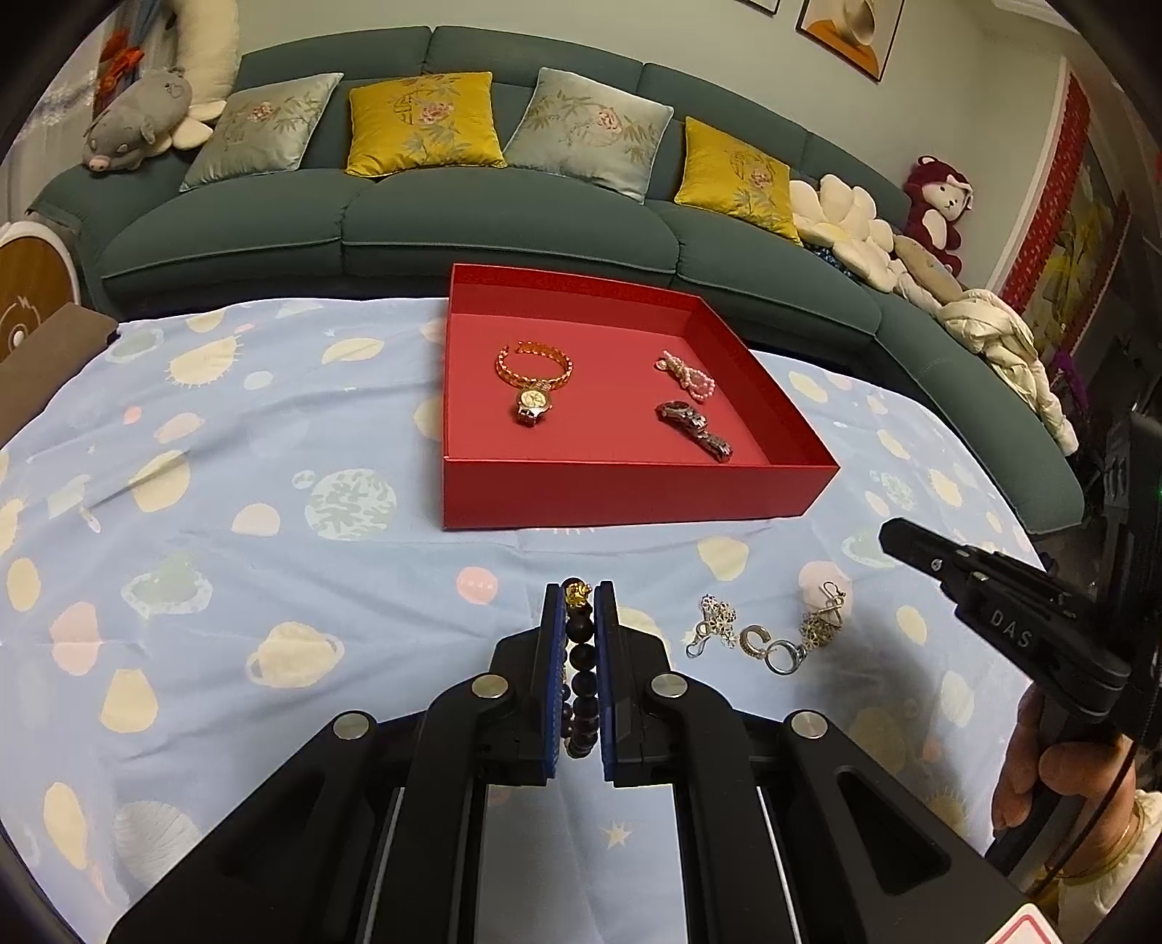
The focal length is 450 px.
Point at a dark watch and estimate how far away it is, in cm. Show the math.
Location: (694, 429)
Edges: (662, 403), (731, 452)
Size in pixels = √((731 - 662)² + (452 - 403)²) = 85 px
True size ≈ 6.2 cm
Distance = focal length · true size / size in pixels = 450 · 6.2 / 85 = 32.8 cm
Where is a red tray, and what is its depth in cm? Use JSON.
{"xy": [625, 502], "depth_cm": 23.1}
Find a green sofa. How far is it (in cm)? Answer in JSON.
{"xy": [509, 218], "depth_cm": 75.7}
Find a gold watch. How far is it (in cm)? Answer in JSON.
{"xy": [534, 382], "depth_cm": 30.9}
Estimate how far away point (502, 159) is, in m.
0.958
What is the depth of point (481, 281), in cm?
34.8
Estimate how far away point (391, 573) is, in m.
0.194
